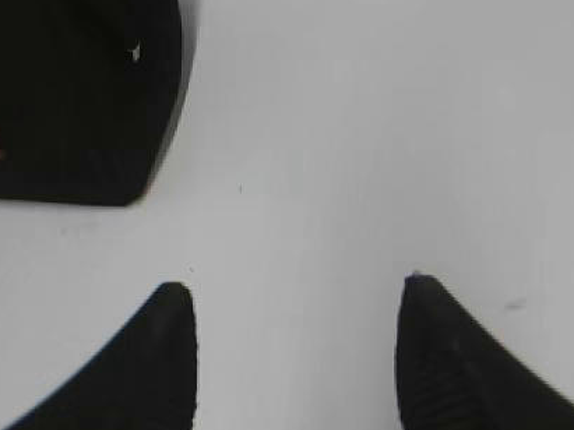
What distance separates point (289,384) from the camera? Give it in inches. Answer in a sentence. From the viewpoint of this photo, point (289,384) is 14.4 in away.
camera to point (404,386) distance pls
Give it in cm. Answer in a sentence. The estimated depth of point (404,386) from the camera is 11.6 cm.
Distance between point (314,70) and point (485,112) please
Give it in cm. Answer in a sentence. A straight line from point (314,70) to point (485,112) would be 11.5 cm long.
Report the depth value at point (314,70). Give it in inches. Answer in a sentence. The distance between the lens and point (314,70) is 17.9 in.
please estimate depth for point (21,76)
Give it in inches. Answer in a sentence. Along the camera's viewing axis, point (21,76) is 12.9 in out.
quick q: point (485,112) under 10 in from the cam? nope
